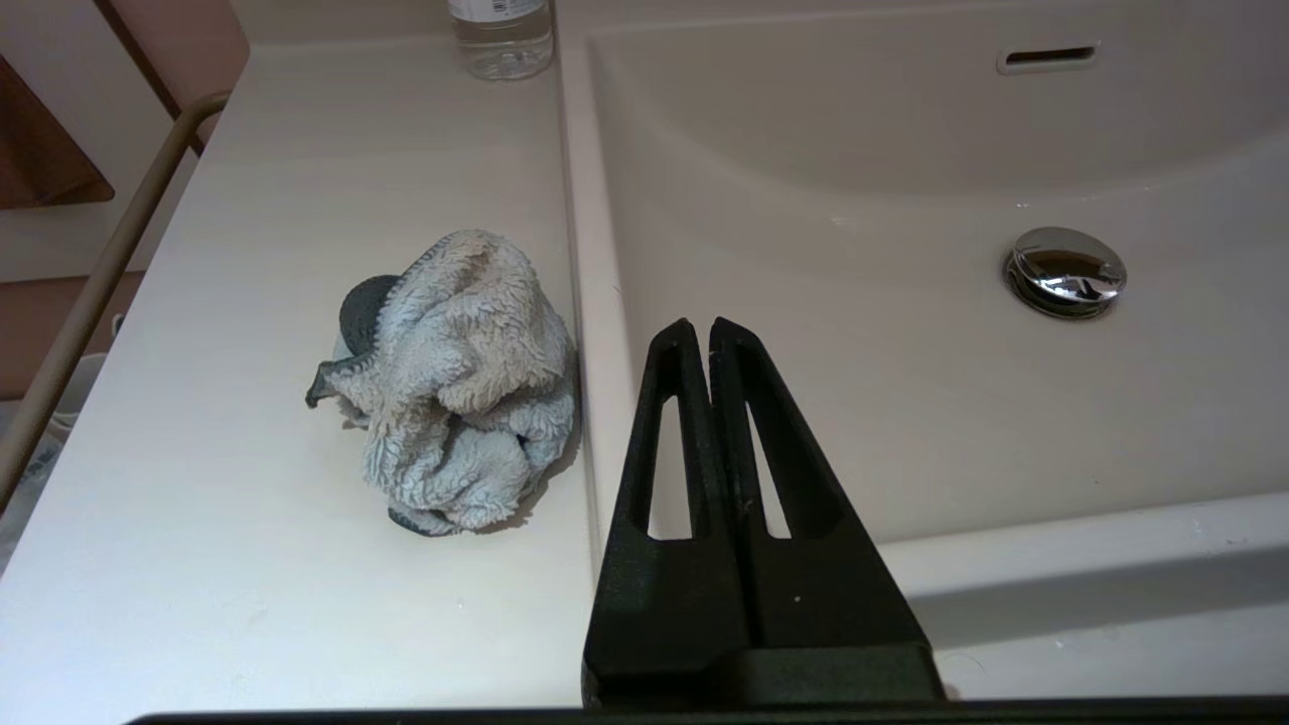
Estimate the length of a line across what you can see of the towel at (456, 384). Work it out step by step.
Physical size ≈ 8.5 cm
Endpoints: (385, 298), (539, 484)
Size in the image = √((539 - 385)² + (484 - 298)²) = 241 px
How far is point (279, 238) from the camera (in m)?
0.372
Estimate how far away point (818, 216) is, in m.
0.408
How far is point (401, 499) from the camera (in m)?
0.217
